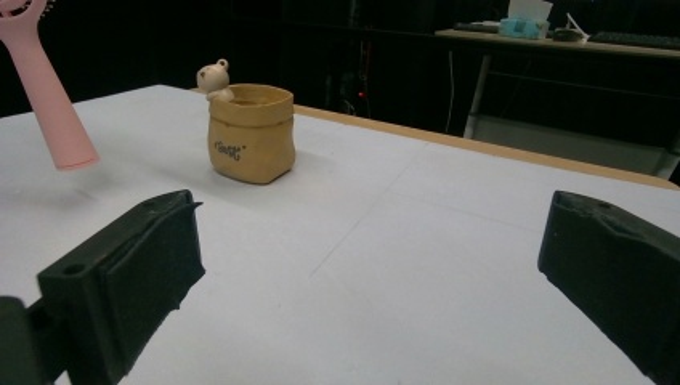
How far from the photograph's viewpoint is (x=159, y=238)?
72 millimetres

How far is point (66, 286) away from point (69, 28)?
4.364 feet

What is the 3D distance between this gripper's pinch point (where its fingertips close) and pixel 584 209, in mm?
58

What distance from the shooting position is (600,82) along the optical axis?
135.3 centimetres

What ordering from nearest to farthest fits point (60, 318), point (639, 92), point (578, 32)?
point (60, 318) → point (578, 32) → point (639, 92)

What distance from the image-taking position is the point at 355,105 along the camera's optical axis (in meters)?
2.054

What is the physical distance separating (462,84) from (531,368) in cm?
160.8

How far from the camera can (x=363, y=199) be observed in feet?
1.027

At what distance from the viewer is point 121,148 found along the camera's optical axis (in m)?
0.391

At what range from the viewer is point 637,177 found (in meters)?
0.417

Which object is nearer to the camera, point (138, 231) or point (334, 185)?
point (138, 231)

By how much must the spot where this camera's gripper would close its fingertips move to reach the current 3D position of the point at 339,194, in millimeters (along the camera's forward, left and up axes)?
(207, 9, 4)

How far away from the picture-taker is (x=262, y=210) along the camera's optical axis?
291 mm

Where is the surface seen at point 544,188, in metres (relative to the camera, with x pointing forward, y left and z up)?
(0.344, -0.204, 0.004)

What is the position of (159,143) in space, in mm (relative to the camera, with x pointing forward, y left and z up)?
(408, 211, 57)

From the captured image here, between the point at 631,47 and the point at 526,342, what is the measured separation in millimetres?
1266

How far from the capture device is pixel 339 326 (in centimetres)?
19.2

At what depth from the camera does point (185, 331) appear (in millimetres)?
185

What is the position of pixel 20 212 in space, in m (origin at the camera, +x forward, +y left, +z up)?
(0.275, 0.253, -0.016)

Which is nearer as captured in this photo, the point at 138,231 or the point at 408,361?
the point at 138,231

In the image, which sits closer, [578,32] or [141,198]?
[141,198]

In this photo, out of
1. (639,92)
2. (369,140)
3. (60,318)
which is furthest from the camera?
(639,92)

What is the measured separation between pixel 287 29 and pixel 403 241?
1.239 meters

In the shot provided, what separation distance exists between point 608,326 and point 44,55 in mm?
351

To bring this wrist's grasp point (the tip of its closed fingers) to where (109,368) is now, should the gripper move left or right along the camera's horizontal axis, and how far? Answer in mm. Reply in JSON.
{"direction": "left", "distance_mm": 48}

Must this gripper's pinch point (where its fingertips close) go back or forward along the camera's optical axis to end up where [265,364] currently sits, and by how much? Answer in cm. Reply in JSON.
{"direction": "forward", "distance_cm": 5.7}

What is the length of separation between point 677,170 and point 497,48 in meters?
0.920
